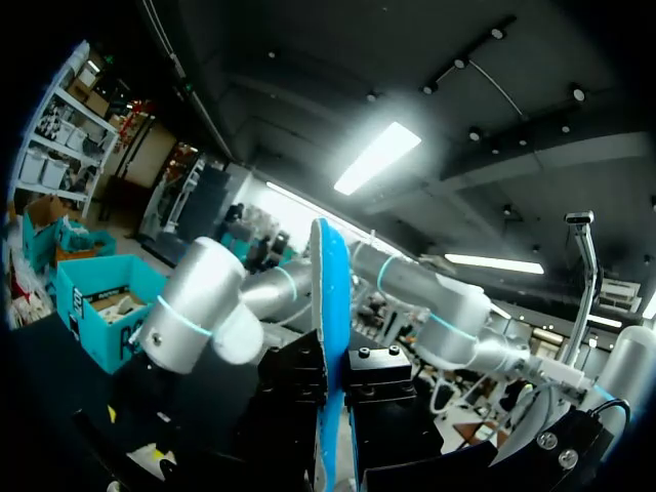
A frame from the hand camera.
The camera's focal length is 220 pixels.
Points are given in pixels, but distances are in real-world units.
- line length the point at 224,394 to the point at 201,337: 0.42 meters
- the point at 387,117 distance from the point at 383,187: 1.46 meters
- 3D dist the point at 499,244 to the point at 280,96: 4.11 meters
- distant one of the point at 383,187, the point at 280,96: the point at 383,187
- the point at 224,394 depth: 0.48 meters
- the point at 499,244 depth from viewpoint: 2.93 meters
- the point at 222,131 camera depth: 3.33 meters
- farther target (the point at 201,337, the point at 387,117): the point at 387,117
